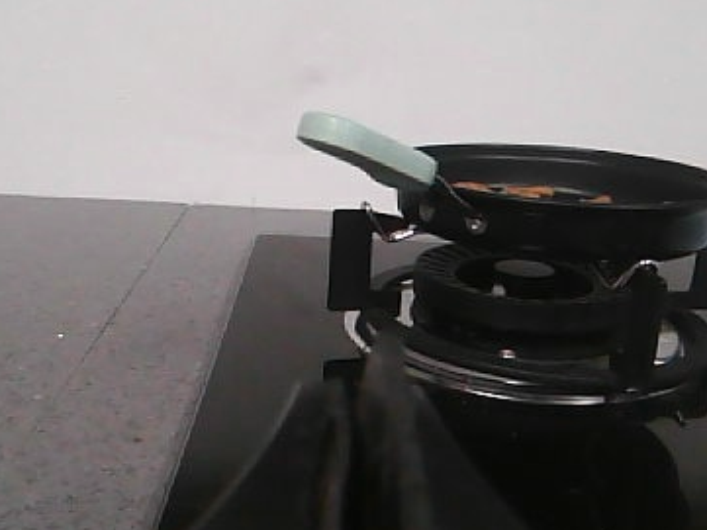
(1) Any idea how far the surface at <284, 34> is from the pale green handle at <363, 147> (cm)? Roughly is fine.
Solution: approximately 39 centimetres
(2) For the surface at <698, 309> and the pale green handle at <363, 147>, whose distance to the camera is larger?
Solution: the surface at <698, 309>
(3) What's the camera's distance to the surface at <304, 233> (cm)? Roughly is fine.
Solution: approximately 68 centimetres
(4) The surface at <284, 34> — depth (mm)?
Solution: approximately 708 millimetres
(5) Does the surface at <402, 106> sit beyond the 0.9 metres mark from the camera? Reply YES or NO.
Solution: NO
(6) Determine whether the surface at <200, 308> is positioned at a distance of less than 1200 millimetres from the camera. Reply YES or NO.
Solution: YES
